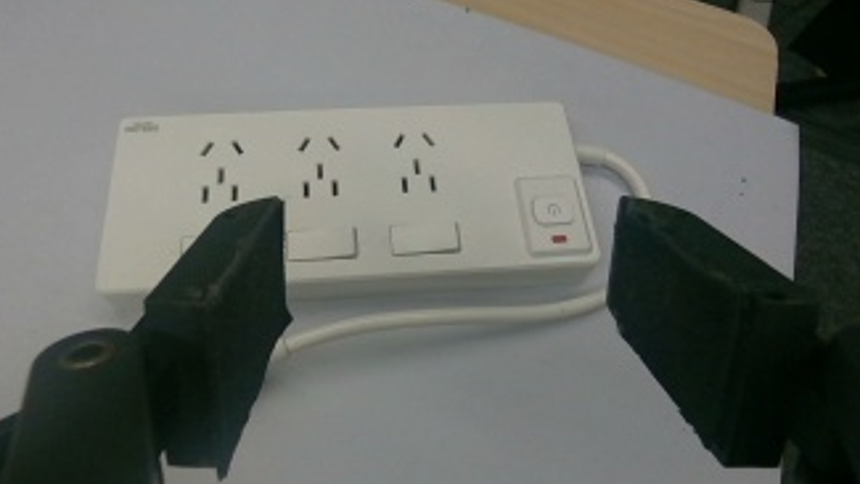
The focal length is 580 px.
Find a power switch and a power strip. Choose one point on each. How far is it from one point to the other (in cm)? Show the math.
Power switch: at (559, 234), depth ≈ 25.1 cm
Power strip: at (432, 197), depth ≈ 25.7 cm
Difference across the image ≈ 5.7 cm
Depth difference = 25.7 - 25.1 = 0.6 cm
Straight-line distance = sqrt(difference across the image^2 + depth difference^2) = sqrt(5.7^2 + 0.6^2) = 5.7 cm
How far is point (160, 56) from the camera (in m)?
0.32
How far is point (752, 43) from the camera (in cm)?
37.4
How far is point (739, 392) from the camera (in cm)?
7.1
